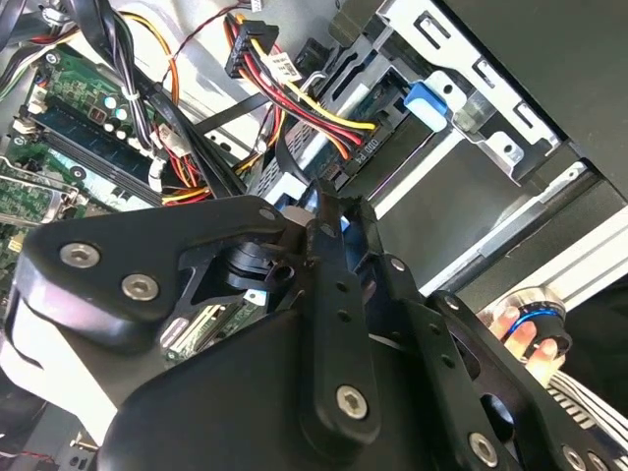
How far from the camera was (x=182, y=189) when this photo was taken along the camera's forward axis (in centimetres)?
24.9

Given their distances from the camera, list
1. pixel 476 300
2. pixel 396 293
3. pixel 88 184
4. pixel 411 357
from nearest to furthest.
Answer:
1. pixel 411 357
2. pixel 396 293
3. pixel 476 300
4. pixel 88 184

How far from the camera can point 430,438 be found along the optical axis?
0.070m

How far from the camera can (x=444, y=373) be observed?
0.079 metres

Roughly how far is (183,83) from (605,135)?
260 mm

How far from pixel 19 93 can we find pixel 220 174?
169 millimetres

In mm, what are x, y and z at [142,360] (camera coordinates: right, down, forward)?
(-31, 23, 70)

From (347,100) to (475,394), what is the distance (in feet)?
0.375

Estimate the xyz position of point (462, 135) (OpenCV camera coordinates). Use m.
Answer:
(0.058, -0.039, 0.151)

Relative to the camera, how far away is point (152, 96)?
0.228 m

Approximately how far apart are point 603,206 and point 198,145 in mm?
207

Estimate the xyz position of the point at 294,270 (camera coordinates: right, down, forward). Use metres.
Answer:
(-0.006, 0.010, 0.112)

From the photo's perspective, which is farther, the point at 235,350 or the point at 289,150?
the point at 289,150

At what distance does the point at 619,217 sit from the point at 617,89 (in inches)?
12.22

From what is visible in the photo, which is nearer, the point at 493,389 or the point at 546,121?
the point at 493,389

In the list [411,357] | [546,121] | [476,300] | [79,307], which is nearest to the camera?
[79,307]

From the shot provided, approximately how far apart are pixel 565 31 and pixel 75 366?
0.494 ft

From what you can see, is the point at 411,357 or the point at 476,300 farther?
the point at 476,300

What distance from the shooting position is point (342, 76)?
7.42 inches

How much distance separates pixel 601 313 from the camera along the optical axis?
0.668m

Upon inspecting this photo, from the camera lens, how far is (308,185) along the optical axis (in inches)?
6.64

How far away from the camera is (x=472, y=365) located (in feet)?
0.343

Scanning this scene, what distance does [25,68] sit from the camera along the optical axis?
0.834 feet
